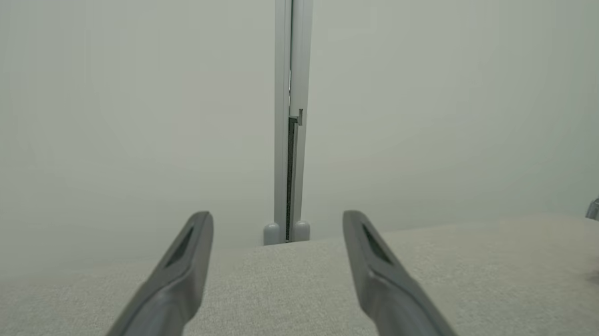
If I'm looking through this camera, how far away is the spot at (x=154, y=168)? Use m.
The camera is 0.632m from the spot at (x=154, y=168).
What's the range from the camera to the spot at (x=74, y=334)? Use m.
About 0.260m from the camera.
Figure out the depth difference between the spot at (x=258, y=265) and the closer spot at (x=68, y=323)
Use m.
That's about 0.106m.
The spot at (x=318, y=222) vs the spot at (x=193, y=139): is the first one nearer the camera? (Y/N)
N
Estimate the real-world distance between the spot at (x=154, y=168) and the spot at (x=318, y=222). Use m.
I get 0.386m.
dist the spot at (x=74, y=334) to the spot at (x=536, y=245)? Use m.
approx 0.592m
